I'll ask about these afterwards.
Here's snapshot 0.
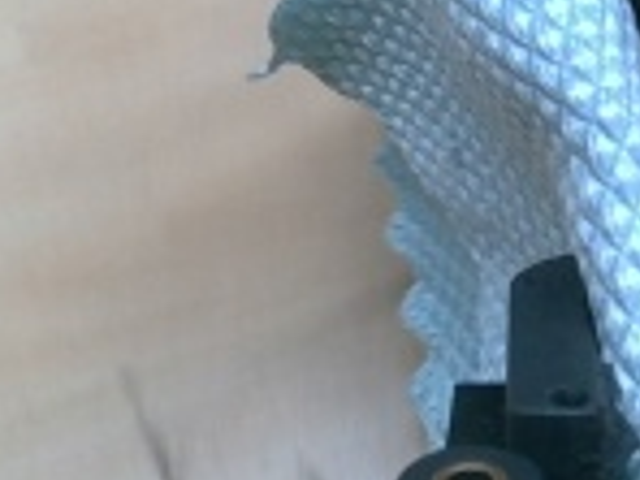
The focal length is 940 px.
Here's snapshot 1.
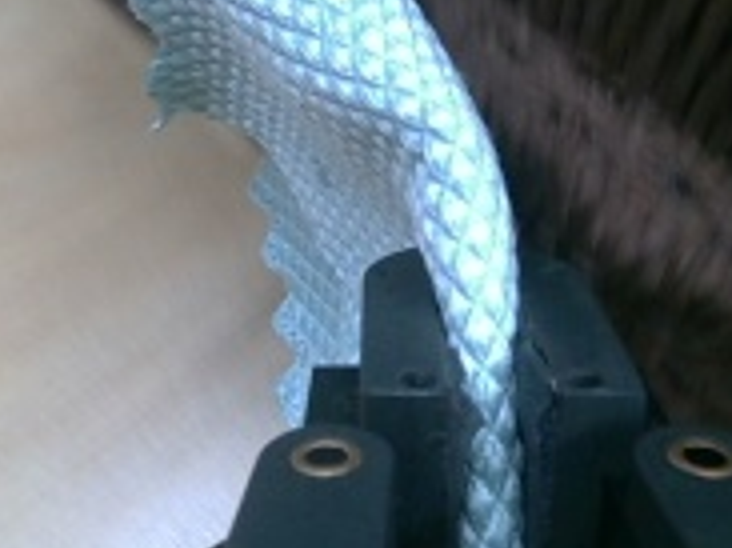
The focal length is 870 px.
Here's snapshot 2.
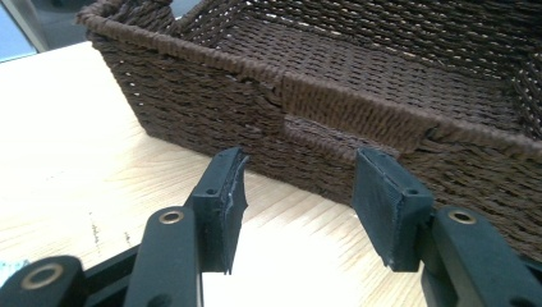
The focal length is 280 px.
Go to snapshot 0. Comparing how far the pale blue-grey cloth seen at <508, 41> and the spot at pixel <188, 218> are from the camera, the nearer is the pale blue-grey cloth seen at <508, 41>.
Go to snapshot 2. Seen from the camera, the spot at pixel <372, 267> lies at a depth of 21 centimetres.
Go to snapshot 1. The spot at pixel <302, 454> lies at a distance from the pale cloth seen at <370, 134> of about 4 centimetres.
